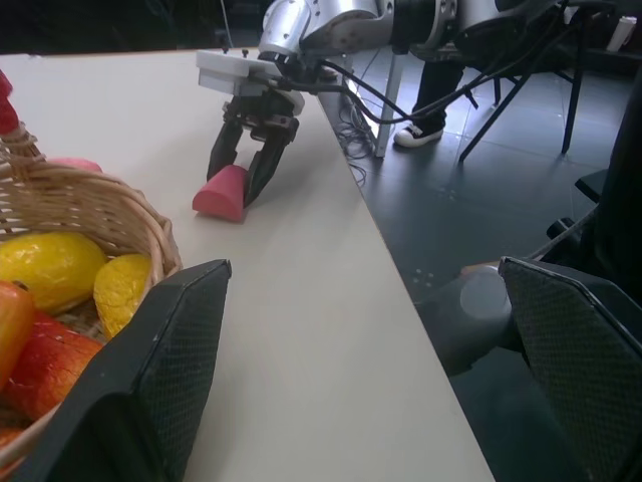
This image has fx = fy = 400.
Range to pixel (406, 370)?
0.258m
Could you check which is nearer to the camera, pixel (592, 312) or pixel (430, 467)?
pixel (592, 312)
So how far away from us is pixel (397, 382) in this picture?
0.252m
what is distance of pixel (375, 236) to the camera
0.345m
